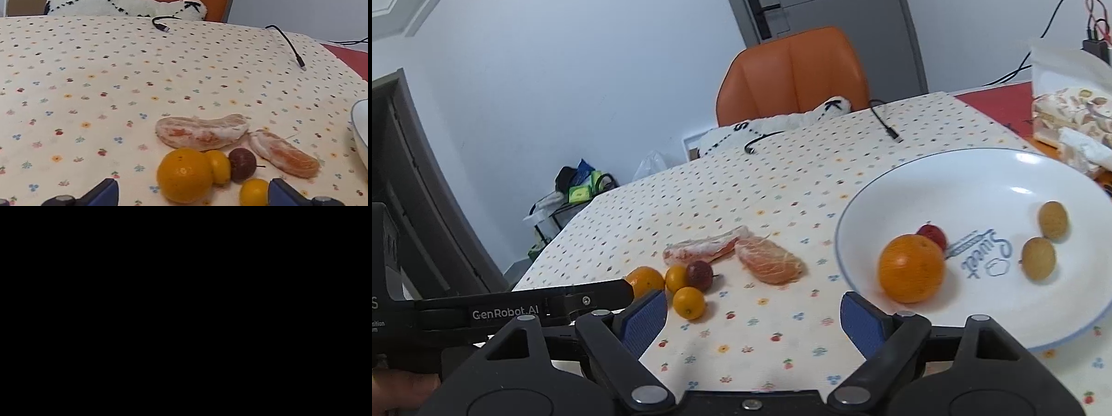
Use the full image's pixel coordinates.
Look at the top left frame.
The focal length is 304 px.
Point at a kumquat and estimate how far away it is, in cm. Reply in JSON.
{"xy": [219, 166], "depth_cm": 22.2}
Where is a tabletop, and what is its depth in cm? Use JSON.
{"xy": [35, 92], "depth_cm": 27.5}
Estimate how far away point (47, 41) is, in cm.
37.5
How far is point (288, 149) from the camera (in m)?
0.25
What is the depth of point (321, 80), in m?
0.46
